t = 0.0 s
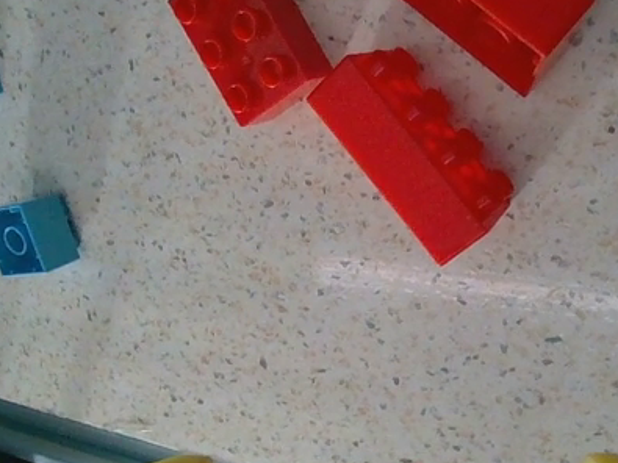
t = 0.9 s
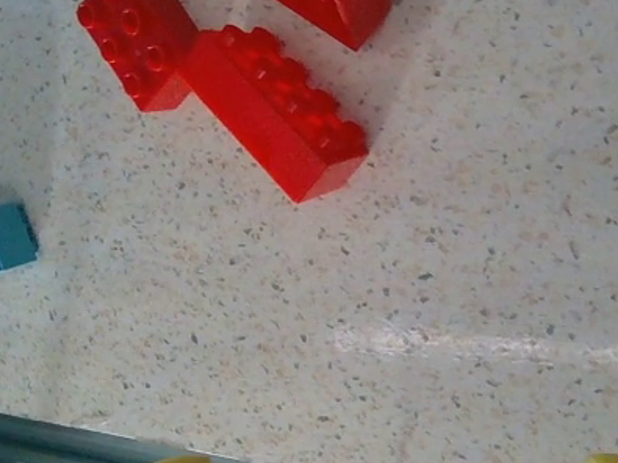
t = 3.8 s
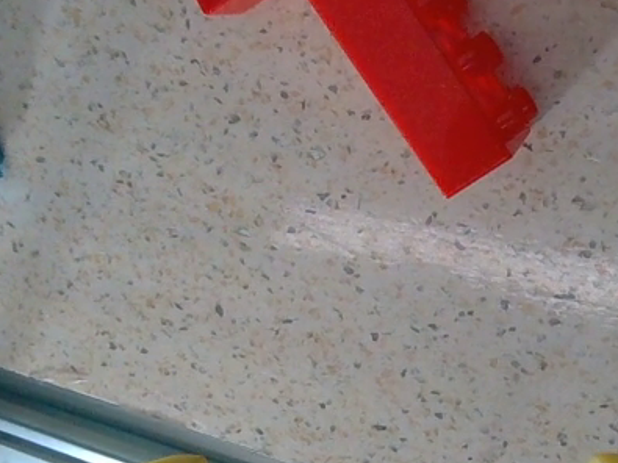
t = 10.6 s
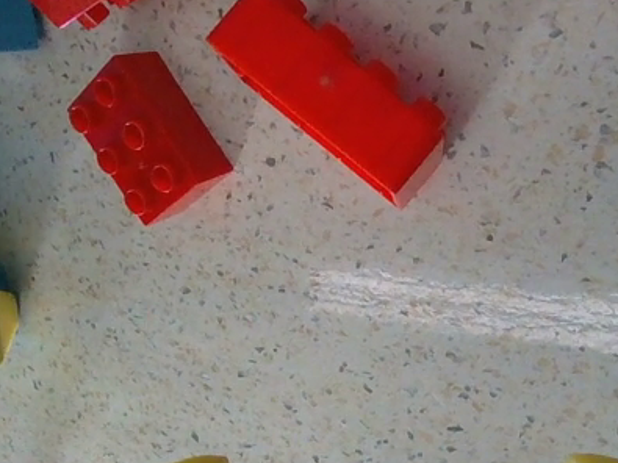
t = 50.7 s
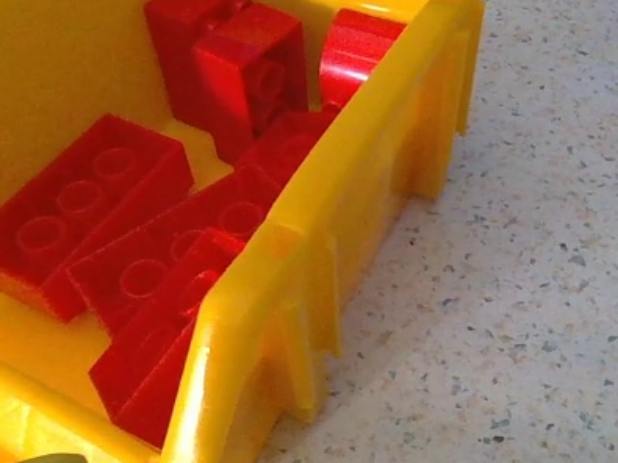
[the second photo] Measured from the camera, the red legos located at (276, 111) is twenty centimetres away.
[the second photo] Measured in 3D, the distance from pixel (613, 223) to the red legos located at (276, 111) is eleven centimetres.
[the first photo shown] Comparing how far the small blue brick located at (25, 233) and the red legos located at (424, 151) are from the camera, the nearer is the red legos.
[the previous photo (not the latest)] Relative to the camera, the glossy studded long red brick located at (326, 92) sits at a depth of fifteen centimetres.
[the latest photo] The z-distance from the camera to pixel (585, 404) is sixteen centimetres.
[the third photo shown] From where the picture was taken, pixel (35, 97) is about twenty-four centimetres away.
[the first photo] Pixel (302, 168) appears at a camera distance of twenty-three centimetres.
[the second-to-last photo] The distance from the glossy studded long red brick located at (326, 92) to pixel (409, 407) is twelve centimetres.
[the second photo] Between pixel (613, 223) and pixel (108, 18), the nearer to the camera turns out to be pixel (613, 223).
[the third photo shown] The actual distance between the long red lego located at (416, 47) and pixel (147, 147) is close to twelve centimetres.
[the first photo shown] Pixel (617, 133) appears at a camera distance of seventeen centimetres.
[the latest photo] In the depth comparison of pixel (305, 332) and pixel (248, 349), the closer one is pixel (248, 349).
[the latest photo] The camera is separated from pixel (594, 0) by twenty-nine centimetres.
